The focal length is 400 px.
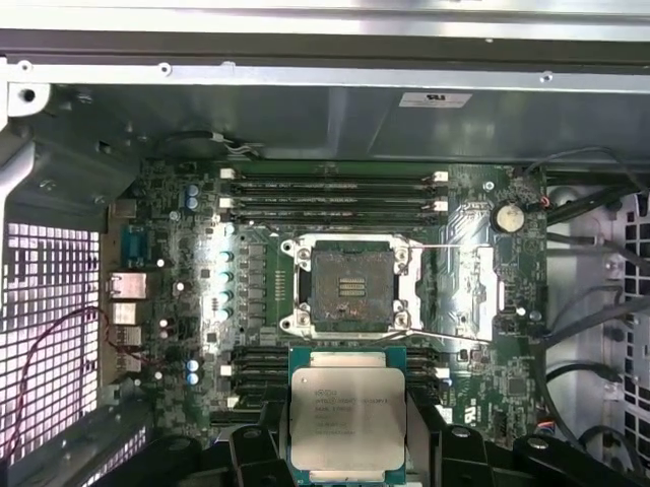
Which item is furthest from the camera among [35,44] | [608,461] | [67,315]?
[608,461]

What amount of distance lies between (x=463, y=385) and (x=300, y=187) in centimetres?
18.7

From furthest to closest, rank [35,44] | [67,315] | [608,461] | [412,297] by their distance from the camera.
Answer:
[608,461]
[412,297]
[67,315]
[35,44]

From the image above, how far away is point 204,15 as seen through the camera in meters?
0.142

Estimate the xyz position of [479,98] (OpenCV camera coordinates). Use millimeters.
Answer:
(67, -65, 172)

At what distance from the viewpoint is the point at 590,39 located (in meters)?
0.144

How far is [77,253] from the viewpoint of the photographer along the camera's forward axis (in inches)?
9.13

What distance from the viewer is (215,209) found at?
293mm

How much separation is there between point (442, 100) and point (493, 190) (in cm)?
13.4

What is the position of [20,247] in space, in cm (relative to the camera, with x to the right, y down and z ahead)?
(-14.1, -0.1, 18.5)

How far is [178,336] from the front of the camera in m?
0.290

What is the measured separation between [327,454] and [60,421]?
0.523ft

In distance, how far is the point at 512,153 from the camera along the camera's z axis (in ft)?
0.895

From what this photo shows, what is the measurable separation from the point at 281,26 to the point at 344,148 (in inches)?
4.92

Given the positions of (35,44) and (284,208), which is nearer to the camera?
(35,44)

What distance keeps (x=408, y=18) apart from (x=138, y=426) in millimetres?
283

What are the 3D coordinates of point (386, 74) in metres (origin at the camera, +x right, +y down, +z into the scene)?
(0.023, -0.063, 0.144)

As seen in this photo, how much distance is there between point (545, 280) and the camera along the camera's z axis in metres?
0.295

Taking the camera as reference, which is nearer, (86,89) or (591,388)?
(86,89)

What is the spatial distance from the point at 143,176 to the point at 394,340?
219mm

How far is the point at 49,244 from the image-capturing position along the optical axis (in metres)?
0.206

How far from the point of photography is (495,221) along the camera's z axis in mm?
291
